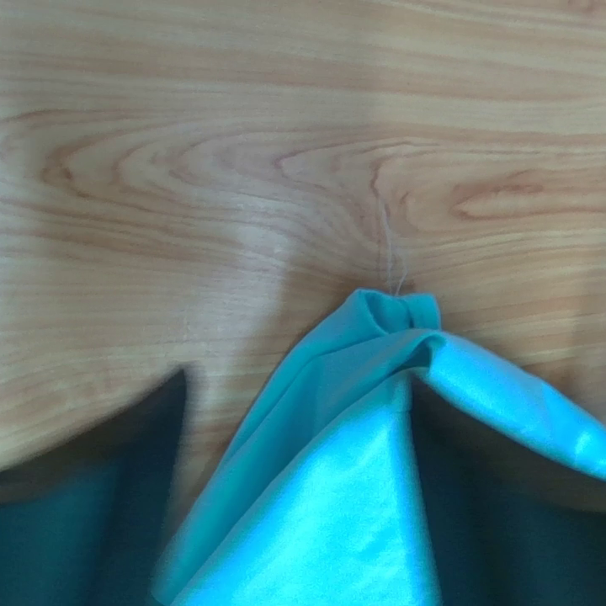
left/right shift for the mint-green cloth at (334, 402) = 14 millimetres right.
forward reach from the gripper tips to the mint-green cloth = 23 millimetres.
